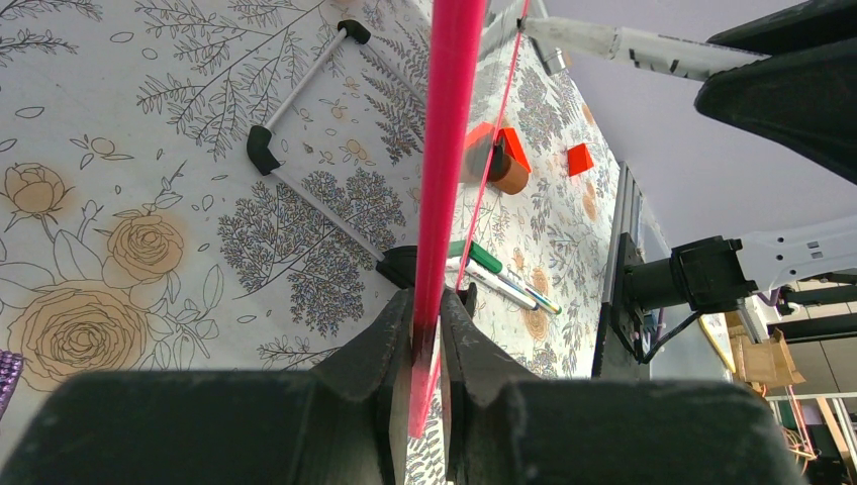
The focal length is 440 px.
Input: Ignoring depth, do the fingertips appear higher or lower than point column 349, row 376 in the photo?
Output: higher
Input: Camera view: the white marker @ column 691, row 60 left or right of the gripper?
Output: right
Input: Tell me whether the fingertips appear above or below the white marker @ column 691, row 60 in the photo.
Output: below
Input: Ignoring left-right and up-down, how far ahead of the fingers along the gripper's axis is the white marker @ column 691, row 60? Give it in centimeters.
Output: around 4.0 cm
